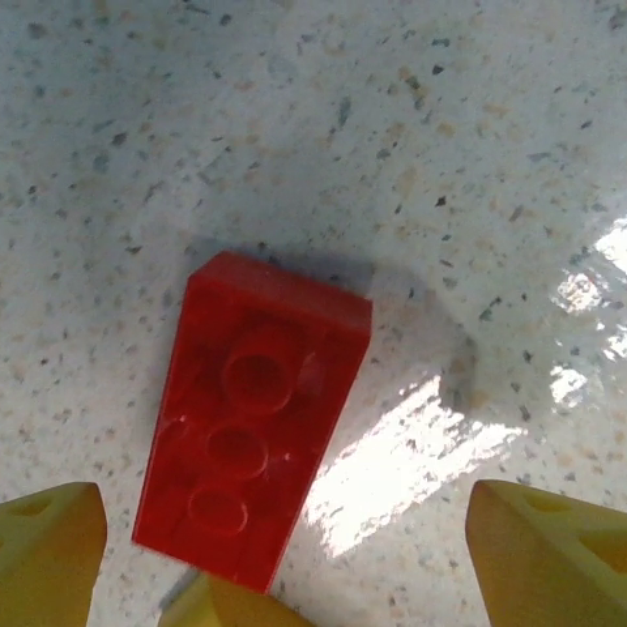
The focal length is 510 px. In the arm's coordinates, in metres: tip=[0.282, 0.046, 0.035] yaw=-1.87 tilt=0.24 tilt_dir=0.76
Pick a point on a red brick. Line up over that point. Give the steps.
Red brick: pixel (248, 418)
Going straight down, the gripper lands at: (291, 489)
Gap right in the image: about -0.009 m
Gap up in the image: about 0.014 m
Image right, in the arm's axes = (cos(yaw), sin(yaw)) = (cos(-1.87), sin(-1.87)) = (-0.295, -0.956)
Image up, in the arm's axes = (-sin(yaw), cos(yaw)) = (0.956, -0.295)
Move = gap right * image right + gap up * image up = -0.009 * (-0.295, -0.956) + 0.014 * (0.956, -0.295) = (0.016, 0.004) m
New position = tip + move = (0.282, 0.046) + (0.016, 0.004) = (0.298, 0.050) m
Distance to move = sqrt(0.016^2 + 0.004^2) = 0.016 m
Lined up before moving (within 0.02 m)? 0.016 < 0.02, so yes
